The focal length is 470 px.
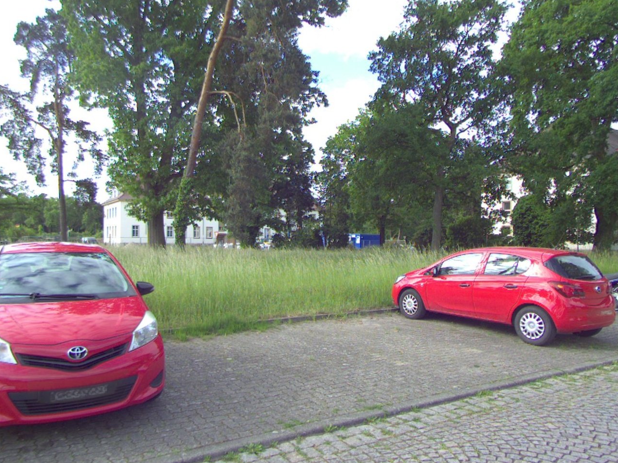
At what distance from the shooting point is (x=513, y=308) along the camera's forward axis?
814 centimetres

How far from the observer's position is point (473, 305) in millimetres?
8604

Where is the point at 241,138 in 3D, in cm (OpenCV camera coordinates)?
(-360, -469, 2467)

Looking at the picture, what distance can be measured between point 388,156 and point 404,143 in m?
3.31

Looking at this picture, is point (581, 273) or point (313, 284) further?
point (313, 284)

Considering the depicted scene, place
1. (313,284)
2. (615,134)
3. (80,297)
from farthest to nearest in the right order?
(615,134), (313,284), (80,297)

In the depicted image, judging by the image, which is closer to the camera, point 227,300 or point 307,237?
point 227,300

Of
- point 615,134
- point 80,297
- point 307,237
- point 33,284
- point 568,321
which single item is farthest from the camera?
point 615,134

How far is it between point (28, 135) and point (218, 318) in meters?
42.4

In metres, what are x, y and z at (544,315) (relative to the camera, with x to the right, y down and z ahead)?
(3.62, 1.26, 7.67)

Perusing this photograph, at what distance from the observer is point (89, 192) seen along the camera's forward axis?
41.2 m

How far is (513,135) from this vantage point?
2843 centimetres

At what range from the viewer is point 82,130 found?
41227mm

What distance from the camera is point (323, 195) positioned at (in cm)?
5649

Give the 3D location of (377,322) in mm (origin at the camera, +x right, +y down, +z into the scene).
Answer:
(1261, 1630, 8965)

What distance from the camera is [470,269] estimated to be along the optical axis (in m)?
8.70

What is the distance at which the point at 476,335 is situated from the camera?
323 inches

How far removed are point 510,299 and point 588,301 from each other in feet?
3.66

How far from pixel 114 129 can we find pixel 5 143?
17.6 meters

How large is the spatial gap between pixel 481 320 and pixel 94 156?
134 ft

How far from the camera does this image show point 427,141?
2829cm

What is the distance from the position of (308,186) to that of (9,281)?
53.0 metres
